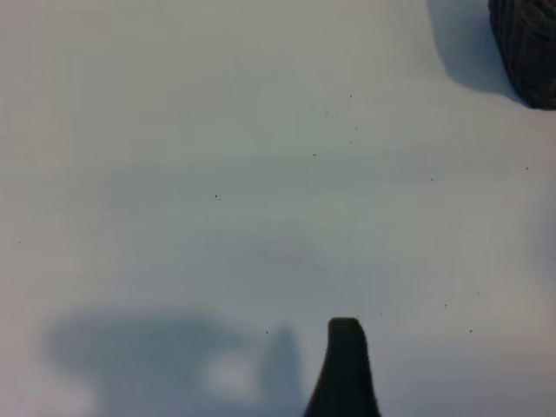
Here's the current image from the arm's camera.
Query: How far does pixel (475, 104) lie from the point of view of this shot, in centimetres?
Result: 34.2
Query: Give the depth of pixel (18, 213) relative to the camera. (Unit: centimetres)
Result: 31.0
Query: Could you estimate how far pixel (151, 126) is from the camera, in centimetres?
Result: 33.6
